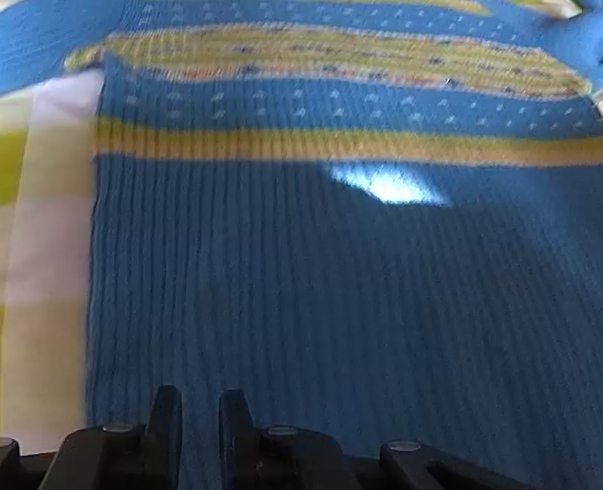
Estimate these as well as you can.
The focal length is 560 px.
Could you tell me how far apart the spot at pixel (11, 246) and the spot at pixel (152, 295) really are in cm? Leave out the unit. 7.5
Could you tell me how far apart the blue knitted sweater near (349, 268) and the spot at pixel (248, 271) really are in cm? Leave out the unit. 4.4
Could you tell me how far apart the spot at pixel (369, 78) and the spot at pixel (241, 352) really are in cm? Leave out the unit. 19.9
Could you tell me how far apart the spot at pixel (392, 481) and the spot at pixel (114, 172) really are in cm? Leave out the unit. 21.5
